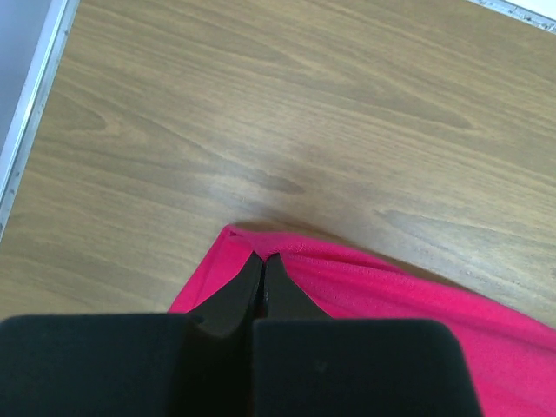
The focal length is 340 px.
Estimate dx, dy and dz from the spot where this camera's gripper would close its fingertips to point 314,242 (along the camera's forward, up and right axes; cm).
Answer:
(7.2, -0.3, 2.8)

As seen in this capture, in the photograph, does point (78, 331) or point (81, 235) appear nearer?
point (78, 331)

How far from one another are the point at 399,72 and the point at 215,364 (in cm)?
21.7

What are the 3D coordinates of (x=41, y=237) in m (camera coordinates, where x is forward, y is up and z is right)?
(0.225, -0.016, -0.160)

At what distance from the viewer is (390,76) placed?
215 mm

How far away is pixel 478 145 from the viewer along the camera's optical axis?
216 mm

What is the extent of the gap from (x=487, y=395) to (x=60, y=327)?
0.27 metres

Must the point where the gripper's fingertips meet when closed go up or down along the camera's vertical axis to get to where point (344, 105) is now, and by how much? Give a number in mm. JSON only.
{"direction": "up", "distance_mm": 85}

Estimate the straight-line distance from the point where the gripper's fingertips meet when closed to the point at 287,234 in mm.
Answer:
73

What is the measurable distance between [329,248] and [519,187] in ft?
0.42

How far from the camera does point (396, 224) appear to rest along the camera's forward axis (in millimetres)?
220

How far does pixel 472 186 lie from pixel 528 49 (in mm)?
92

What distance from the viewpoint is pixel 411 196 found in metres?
0.22

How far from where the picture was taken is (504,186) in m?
0.22

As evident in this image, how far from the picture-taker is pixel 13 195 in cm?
22.4

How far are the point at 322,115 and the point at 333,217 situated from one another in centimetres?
6.6

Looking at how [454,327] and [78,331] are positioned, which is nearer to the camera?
[78,331]

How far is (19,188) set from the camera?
8.77 inches

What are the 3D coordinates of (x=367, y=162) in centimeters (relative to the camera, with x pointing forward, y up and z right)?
(21.8, 3.2, 5.6)

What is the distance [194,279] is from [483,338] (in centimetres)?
19.5

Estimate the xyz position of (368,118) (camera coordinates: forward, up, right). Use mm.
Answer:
(216, 61, 56)

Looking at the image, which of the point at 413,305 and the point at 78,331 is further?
the point at 413,305

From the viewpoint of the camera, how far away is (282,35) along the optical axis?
0.702ft

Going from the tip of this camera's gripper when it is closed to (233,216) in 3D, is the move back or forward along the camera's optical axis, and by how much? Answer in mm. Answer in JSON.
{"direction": "forward", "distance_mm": 72}

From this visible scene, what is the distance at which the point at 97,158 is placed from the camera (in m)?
0.22
